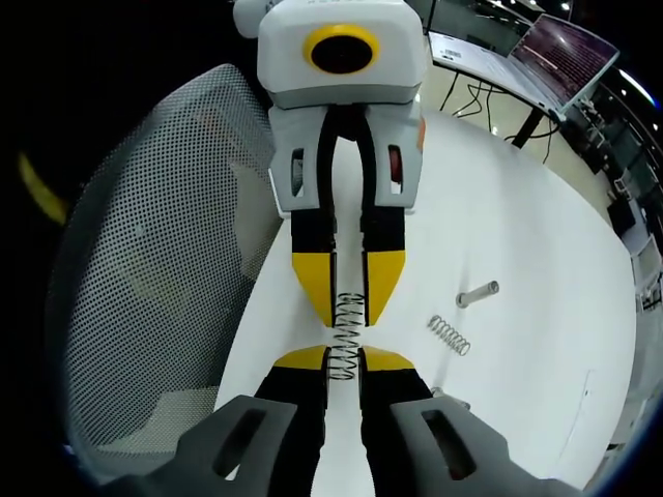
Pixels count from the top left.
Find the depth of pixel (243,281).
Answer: 22.6cm.
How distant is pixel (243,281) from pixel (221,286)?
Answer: 3.1cm.
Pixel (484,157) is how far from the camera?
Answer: 29.6cm.
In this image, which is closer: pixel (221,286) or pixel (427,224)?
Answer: Pixel (221,286).
